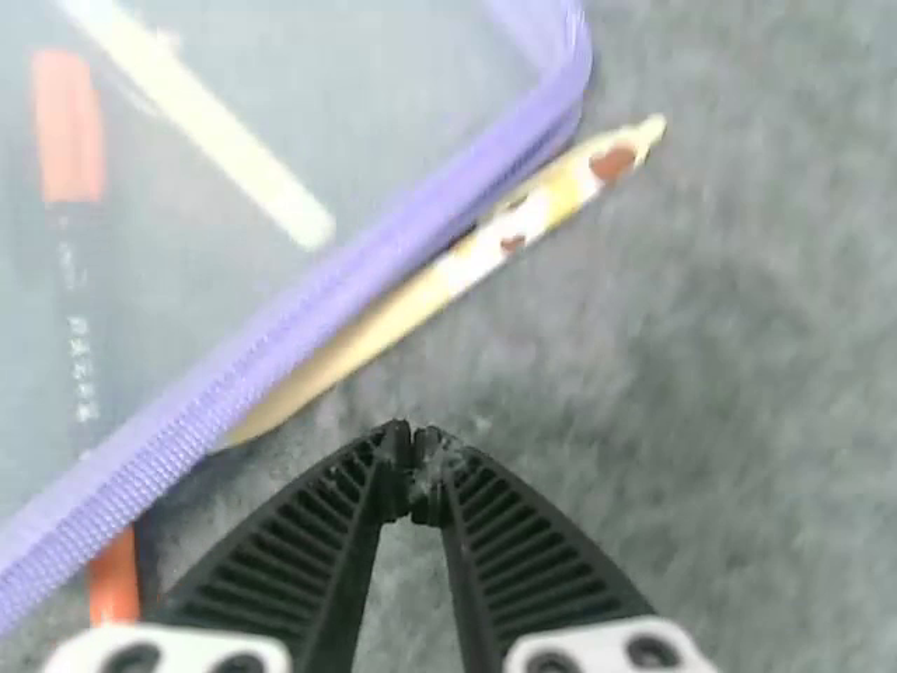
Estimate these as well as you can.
Operator: For my lab report, what is the width of the yellow patterned pencil?
Robot: 1.1 centimetres
Operator: The length of the yellow patterned pencil is what?
Robot: 14.9 centimetres
